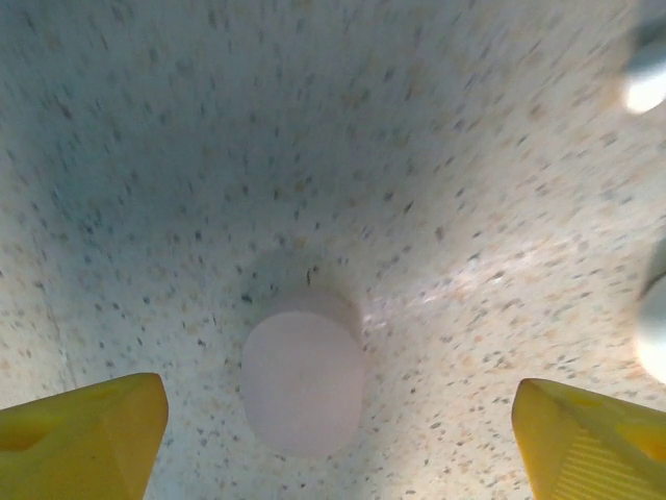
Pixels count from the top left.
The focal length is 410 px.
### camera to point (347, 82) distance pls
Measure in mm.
Approx. 123mm

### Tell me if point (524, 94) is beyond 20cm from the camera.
No

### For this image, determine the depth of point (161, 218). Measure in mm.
Approx. 141mm

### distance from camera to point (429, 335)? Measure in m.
Approx. 0.151m

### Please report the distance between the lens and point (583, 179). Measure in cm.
Approx. 12.9cm

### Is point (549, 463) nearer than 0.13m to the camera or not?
Yes

